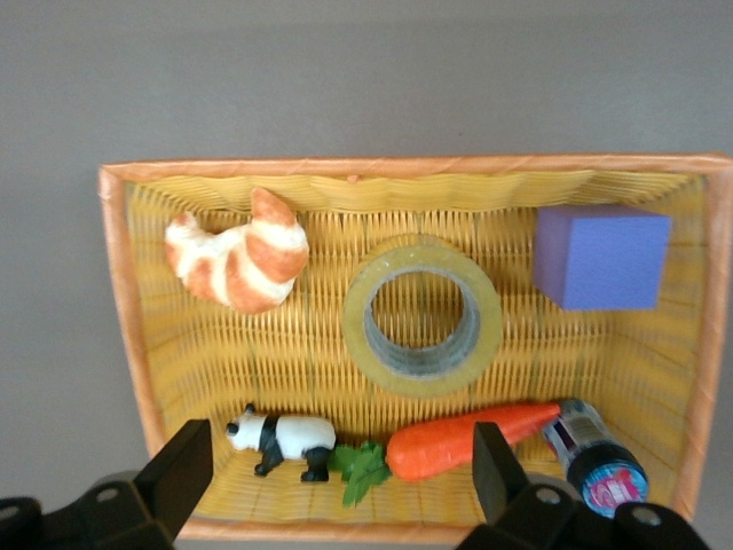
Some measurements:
Which direction, right or left, would a robot push the basket at (202, 358) to get it to the tape? -> right
From the camera's view, to reach the croissant-like pastry, which way must the tape travel horizontally? -> left
Relative to the basket at (202, 358), is the croissant-like pastry up or down in the image? -> up
With respect to the picture, does the croissant-like pastry head down or up to reach the tape? -> down
moving the gripper 300 millimetres forward: do the fingertips end up past the tape? (yes/no) -> yes
